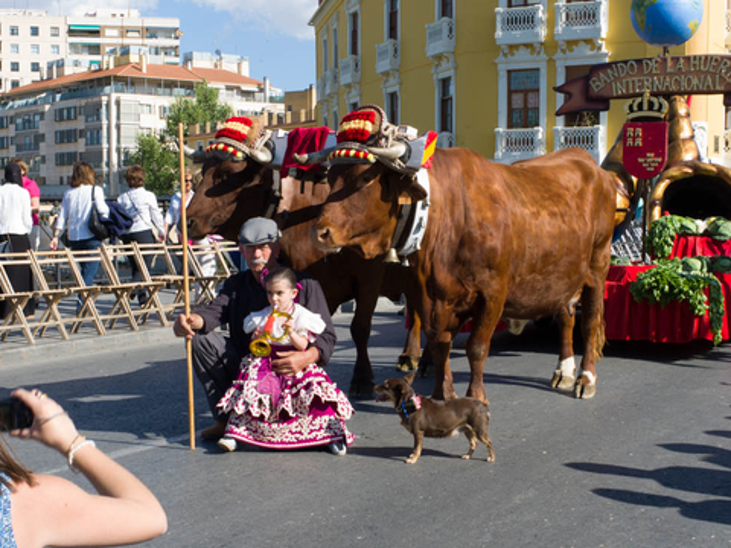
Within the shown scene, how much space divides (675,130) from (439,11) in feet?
83.0

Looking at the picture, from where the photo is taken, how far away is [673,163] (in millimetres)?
12783

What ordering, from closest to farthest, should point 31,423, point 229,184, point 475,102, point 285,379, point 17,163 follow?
point 31,423 < point 285,379 < point 229,184 < point 17,163 < point 475,102

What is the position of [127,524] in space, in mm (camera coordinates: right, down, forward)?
(-533, 560, 2300)

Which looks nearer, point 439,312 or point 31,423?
point 31,423

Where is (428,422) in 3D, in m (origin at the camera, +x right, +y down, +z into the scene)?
(0.40, 0.93, 6.48)

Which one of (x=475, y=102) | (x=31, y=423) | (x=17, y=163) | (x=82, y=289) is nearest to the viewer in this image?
(x=31, y=423)

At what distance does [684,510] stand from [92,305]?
27.6 feet

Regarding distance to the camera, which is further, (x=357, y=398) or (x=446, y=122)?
(x=446, y=122)

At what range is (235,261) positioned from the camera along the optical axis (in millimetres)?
18311

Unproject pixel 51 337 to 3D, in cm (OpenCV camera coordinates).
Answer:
(-380, 77, 1252)

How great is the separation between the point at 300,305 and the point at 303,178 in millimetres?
1773

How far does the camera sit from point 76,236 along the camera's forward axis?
48.4 ft

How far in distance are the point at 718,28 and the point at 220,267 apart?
23.1 metres

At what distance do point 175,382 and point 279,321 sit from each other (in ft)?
9.98

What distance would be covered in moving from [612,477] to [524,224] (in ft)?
7.63

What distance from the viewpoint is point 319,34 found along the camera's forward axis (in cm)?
5053

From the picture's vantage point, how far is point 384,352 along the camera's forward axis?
11.3 metres

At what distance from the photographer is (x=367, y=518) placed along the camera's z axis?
5433 millimetres

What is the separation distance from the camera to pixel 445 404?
6484 millimetres

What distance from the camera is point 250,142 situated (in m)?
8.48

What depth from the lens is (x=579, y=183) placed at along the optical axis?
8.91 m

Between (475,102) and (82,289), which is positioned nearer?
(82,289)
